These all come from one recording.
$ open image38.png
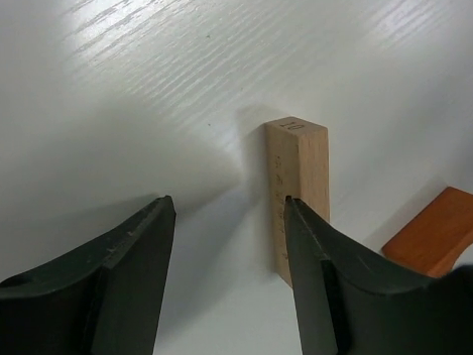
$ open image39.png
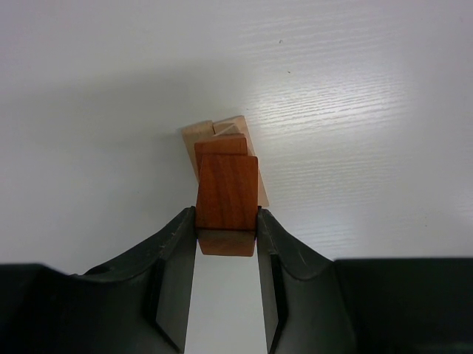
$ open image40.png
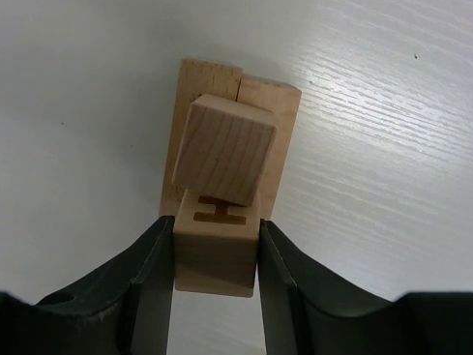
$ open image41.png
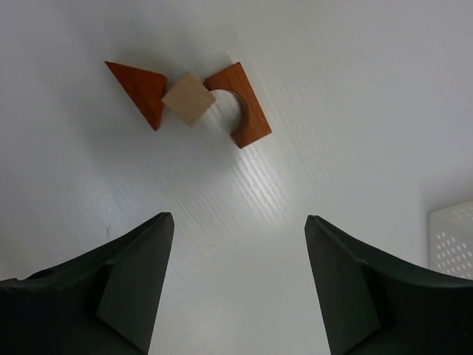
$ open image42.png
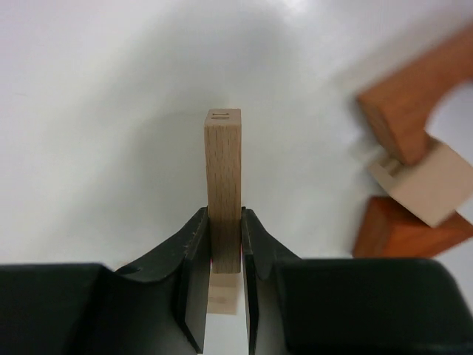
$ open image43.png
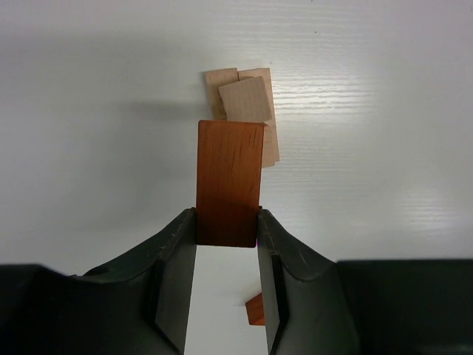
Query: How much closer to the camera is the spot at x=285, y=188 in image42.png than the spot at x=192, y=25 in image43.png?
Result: 5.9 centimeters
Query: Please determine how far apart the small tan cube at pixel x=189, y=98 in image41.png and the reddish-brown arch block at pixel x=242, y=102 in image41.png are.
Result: 4.3 centimeters
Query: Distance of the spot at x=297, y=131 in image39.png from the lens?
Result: 23.3 centimeters
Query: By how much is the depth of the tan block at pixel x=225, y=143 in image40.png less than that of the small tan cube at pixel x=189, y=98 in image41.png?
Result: 9.0 centimeters
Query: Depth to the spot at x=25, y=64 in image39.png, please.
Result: 21.9 centimeters
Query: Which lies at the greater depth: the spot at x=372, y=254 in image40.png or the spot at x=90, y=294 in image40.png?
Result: The spot at x=372, y=254 in image40.png
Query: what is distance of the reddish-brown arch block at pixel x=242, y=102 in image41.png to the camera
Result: 23.3 centimeters
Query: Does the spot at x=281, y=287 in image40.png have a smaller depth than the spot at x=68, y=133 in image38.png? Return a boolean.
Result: True
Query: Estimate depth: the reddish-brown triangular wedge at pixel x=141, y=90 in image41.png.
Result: 20.7 centimeters
